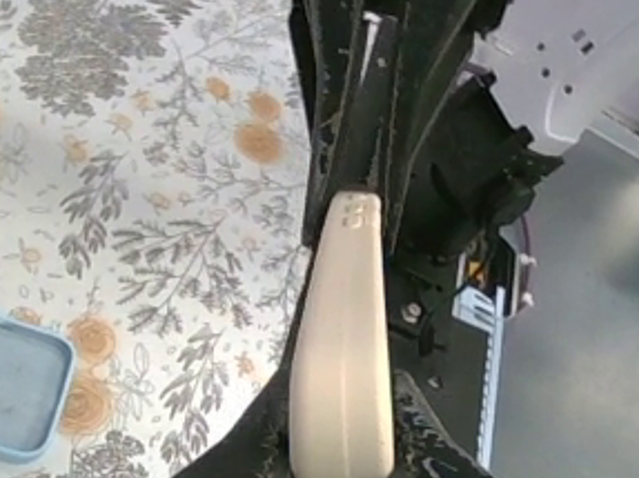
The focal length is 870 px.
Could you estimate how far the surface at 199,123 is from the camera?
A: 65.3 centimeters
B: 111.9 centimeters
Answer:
A
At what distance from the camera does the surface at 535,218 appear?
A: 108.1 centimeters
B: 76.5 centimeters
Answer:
B
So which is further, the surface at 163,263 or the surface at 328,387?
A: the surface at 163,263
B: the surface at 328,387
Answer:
A
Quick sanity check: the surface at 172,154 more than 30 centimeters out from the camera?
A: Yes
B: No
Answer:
A
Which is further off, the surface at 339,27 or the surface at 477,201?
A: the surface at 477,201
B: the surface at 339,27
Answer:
A
